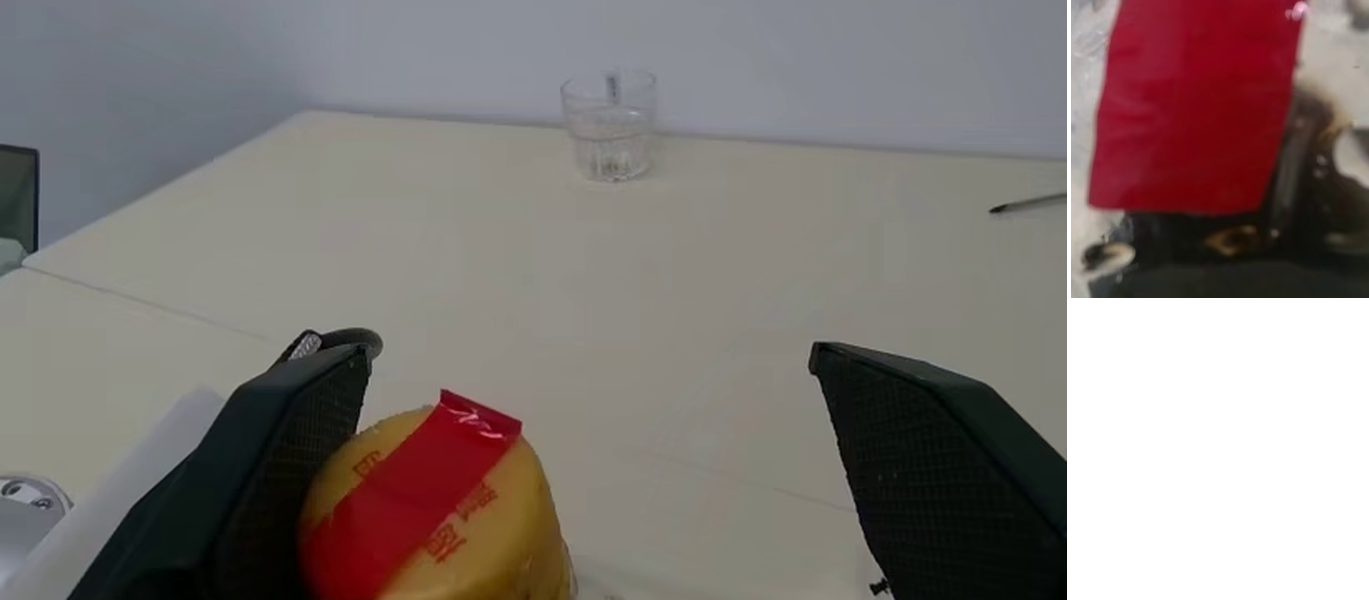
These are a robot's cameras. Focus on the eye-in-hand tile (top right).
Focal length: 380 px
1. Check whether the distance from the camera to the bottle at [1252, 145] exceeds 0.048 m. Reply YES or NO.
YES
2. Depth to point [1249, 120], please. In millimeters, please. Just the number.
122
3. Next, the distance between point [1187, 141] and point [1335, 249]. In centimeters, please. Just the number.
5.3
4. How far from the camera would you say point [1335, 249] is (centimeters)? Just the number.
10.4
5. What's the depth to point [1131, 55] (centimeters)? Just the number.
13.1
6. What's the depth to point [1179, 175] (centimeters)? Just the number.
11.7
